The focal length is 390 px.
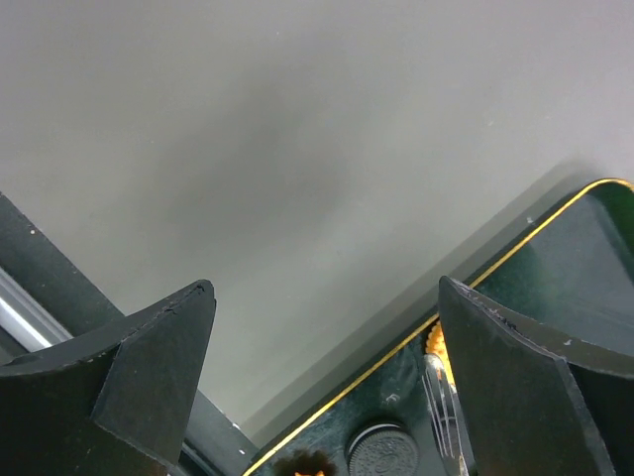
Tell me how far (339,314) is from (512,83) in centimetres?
17.8

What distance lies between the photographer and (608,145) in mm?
255

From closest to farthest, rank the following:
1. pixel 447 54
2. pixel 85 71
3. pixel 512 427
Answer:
pixel 512 427
pixel 85 71
pixel 447 54

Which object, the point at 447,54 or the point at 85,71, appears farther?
the point at 447,54

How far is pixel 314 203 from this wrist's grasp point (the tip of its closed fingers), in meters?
0.08

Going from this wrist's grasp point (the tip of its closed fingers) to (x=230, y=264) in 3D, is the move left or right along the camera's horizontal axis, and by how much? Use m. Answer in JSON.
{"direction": "left", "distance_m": 0.053}

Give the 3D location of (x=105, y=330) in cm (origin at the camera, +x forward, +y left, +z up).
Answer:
(9.5, 5.3, -2.3)

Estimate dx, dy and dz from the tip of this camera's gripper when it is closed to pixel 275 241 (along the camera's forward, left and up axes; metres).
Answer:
(0.073, 0.027, 0.018)

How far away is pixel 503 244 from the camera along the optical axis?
0.25 m

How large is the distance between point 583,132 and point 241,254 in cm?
23.3

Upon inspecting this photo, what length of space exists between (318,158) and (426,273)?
97 mm

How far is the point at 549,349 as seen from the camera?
0.08 meters

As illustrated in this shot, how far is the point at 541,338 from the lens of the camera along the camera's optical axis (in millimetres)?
86

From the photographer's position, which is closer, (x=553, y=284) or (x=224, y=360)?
(x=224, y=360)

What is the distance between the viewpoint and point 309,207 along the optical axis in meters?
0.22

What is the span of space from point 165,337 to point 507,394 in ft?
0.29

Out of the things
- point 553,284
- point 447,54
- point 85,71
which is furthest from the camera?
point 553,284

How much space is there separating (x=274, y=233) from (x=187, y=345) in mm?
108

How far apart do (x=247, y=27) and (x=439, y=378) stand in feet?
0.76

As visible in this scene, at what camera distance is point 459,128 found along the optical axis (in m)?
0.23

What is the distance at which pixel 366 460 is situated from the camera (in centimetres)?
23.3

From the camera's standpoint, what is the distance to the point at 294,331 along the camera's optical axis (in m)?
0.23

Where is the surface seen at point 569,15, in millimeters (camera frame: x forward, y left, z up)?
(238, -154, 139)

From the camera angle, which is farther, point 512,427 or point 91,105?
point 91,105

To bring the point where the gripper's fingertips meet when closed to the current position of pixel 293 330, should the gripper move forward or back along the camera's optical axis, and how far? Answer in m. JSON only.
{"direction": "forward", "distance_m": 0.081}

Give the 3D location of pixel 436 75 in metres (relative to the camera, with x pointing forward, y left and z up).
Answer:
(0.227, -0.068, 0.096)

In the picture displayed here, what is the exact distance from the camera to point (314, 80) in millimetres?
215
